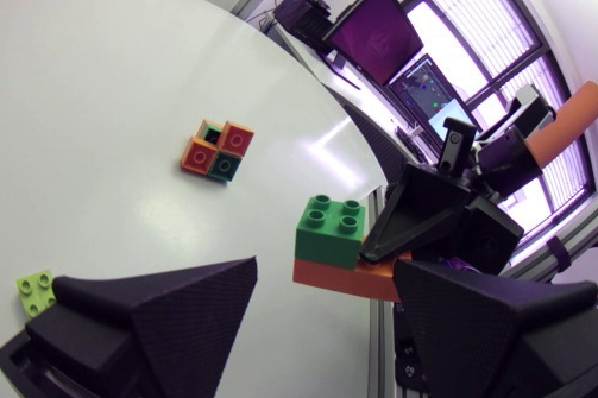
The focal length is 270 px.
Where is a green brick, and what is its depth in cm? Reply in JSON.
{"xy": [331, 228], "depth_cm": 12.7}
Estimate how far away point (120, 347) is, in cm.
3.7
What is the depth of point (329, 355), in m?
0.256
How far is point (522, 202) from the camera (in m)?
2.790
